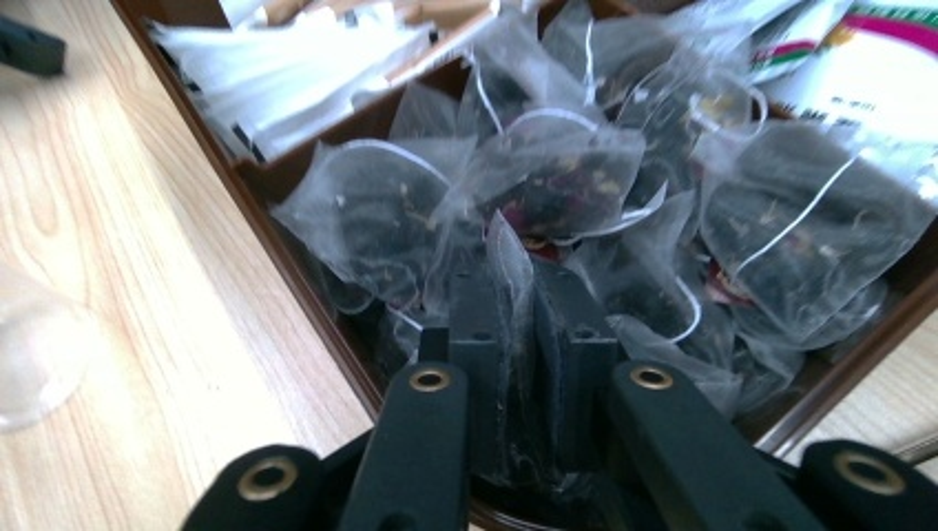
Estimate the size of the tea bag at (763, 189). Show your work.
Actual size ≈ 5.1 cm
Endpoints: (702, 137), (870, 282)
Size in the image = √((870 - 702)² + (282 - 137)²) = 222 px
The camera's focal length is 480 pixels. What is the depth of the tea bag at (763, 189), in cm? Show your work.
Depth = focal length · actual size / size in the image = 480 · 5.1 / 222 = 11.0 cm
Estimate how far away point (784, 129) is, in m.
0.121
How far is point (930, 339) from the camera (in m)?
0.147
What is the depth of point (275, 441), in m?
0.147
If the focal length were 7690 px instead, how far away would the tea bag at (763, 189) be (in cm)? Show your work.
Depth = focal length · actual size / size in the image = 7690 · 5.1 / 222 = 176.7 cm
